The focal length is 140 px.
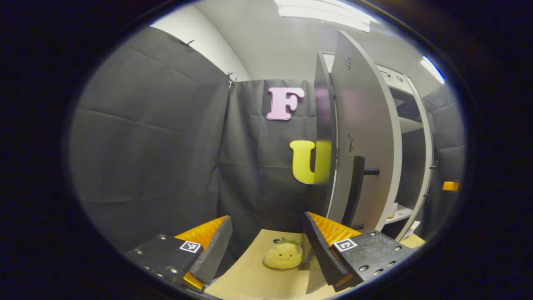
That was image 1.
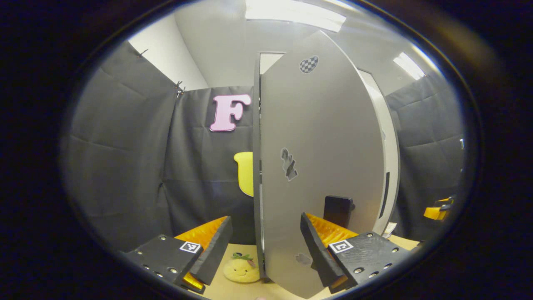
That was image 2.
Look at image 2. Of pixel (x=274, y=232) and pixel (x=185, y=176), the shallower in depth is pixel (x=274, y=232).
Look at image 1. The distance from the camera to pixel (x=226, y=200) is 93 cm.
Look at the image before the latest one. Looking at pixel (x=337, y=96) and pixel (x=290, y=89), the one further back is pixel (x=290, y=89).
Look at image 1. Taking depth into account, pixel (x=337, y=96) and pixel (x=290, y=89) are 73 cm apart.
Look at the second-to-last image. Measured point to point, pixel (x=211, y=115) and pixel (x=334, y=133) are 85 cm apart.
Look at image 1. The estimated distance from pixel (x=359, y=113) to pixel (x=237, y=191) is 95 cm.
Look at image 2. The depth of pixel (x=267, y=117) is 31 cm.
